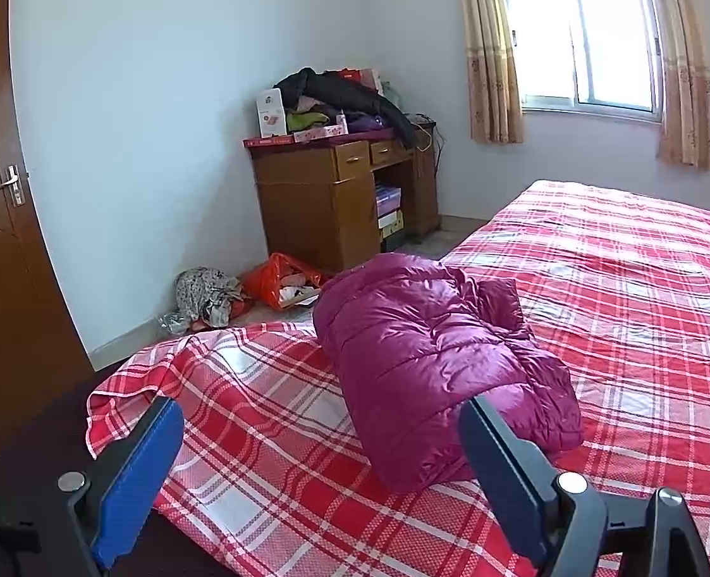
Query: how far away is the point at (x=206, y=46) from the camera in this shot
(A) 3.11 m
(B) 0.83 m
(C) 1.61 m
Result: (C) 1.61 m
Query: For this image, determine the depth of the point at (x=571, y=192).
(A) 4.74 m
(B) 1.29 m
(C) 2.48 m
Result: (B) 1.29 m
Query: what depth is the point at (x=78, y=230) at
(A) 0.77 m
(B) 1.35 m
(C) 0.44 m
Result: (B) 1.35 m
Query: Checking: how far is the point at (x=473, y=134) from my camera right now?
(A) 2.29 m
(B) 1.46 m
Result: (A) 2.29 m
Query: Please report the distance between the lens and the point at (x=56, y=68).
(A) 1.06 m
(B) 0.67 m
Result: (A) 1.06 m
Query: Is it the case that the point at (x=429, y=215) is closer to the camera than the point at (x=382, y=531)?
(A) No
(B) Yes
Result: (A) No
